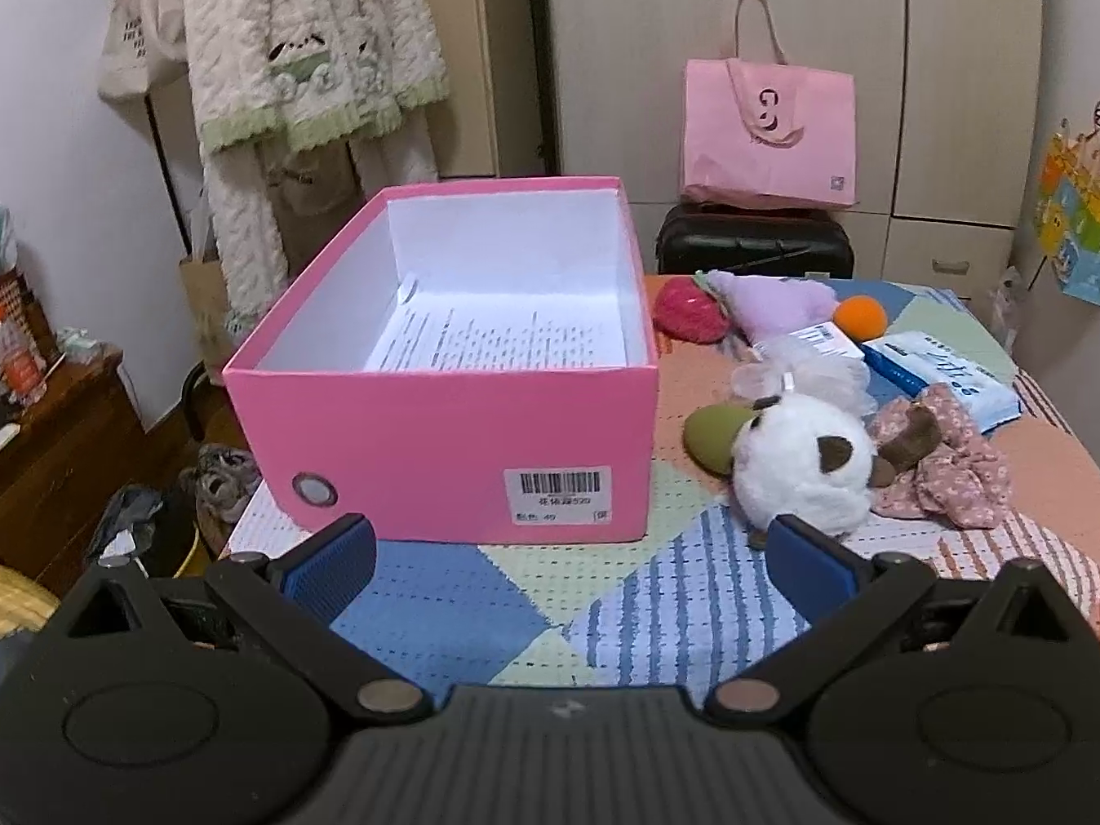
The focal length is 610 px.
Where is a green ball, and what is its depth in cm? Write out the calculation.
Location: (713, 428)
Edges: (700, 466), (726, 403)
Apparent span = sqrt((726 - 700)^2 + (466 - 403)^2) = 68 px
Physical span ≈ 4.0 cm
Distance = focal length * physical span / apparent span = 610 * 4.0 / 68 = 35.9 cm
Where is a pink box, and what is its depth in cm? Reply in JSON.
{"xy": [455, 376], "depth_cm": 24.8}
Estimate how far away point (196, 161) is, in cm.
125.7
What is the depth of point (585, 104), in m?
1.083
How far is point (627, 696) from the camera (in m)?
0.060
